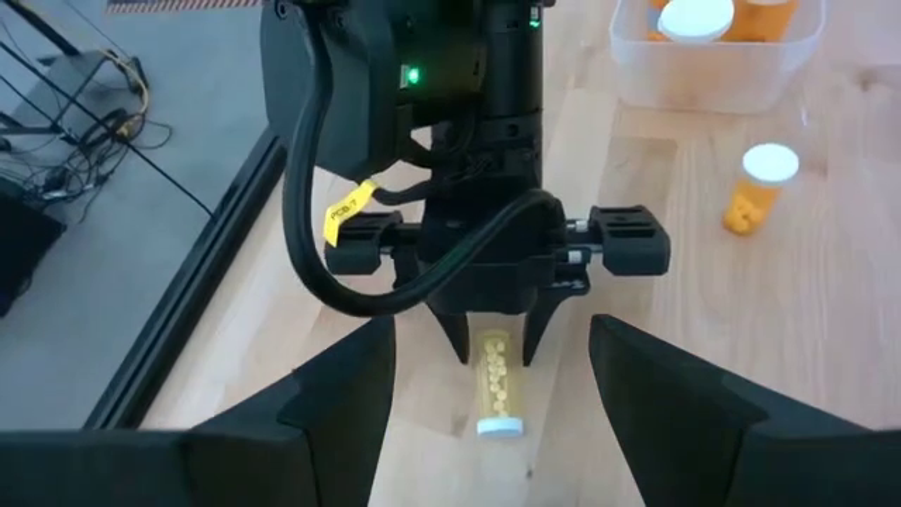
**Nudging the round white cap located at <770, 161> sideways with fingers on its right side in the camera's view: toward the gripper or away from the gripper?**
Toward the gripper.

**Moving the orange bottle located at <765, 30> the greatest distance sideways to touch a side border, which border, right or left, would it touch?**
Left.

